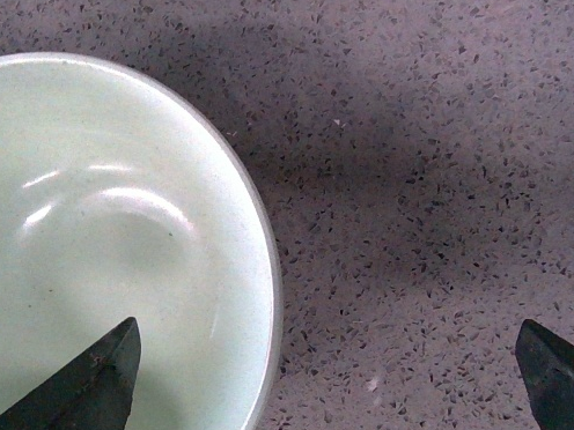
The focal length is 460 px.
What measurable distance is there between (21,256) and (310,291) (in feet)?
0.360

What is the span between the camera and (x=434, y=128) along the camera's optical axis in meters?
0.167

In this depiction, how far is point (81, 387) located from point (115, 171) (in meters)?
0.110

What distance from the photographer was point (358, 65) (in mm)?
171

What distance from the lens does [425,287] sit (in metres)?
0.164

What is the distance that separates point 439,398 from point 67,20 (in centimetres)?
20.2

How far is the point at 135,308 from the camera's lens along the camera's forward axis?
17.2cm

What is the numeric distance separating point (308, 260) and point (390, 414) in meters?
0.062

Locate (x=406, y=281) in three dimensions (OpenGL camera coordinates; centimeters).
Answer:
(4.3, -2.4, -16.4)

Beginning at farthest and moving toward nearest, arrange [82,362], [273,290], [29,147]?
1. [29,147]
2. [273,290]
3. [82,362]

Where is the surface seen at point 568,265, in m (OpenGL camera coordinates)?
(0.098, -0.017, -0.159)

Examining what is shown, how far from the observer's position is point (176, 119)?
117 mm

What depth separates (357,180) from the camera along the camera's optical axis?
0.168 meters

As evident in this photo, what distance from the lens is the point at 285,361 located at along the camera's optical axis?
16.7cm

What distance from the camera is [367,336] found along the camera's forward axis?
0.165 meters

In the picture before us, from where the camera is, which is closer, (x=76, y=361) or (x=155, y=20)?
(x=76, y=361)

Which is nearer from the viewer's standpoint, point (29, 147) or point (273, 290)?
point (273, 290)

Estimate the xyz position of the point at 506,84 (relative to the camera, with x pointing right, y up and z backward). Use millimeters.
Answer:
(78, 46, -165)

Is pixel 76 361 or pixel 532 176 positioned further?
pixel 532 176

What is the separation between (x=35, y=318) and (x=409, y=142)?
0.503ft

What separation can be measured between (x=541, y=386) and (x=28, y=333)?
16.6 centimetres

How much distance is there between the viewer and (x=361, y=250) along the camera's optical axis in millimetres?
167

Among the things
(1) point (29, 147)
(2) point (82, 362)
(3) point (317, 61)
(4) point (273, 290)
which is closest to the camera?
(2) point (82, 362)
